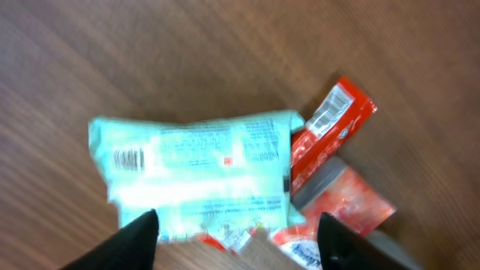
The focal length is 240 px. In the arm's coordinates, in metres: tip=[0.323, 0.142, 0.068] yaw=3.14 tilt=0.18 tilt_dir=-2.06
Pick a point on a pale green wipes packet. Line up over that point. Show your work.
Pale green wipes packet: at (202, 171)
Spot straight below the gripper: (231, 178)
Offset right in the image ≈ -0.016 m
Offset up in the image ≈ 0.003 m
Image right, in the arm's axes = (cos(yaw), sin(yaw)) = (cos(3.14), sin(3.14)) = (-1.000, 0.002)
Image up, in the arm's axes = (-sin(yaw), cos(yaw)) = (-0.002, -1.000)
Move = offset right × image right + offset up × image up = -0.016 × (-1.000, 0.002) + 0.003 × (-0.002, -1.000) = (0.016, -0.003) m
New position = tip + move = (0.323, 0.142) + (0.016, -0.003) = (0.339, 0.139) m
Distance to move = √(0.016² + (-0.003)²) = 0.016 m
Lined up before moving (within 0.02 m)? 0.016 < 0.02, so yes
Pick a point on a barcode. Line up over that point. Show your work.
Barcode: at (337, 102)
Spot straight below the gripper: (231, 178)
Offset right in the image ≈ 0.069 m
Offset up in the image ≈ 0.037 m
Image right, in the arm's axes = (cos(yaw), sin(yaw)) = (cos(3.14), sin(3.14)) = (-1.000, 0.002)
Image up, in the arm's axes = (-sin(yaw), cos(yaw)) = (-0.002, -1.000)
Move = offset right × image right + offset up × image up = 0.069 × (-1.000, 0.002) + 0.037 × (-0.002, -1.000) = (-0.069, -0.037) m
New position = tip + move = (0.323, 0.142) + (-0.069, -0.037) = (0.254, 0.105) m
Distance to move = √((-0.069)² + (-0.037)²) = 0.078 m
Lined up before moving (within 0.02 m)? 0.078 ≥ 0.02, so no
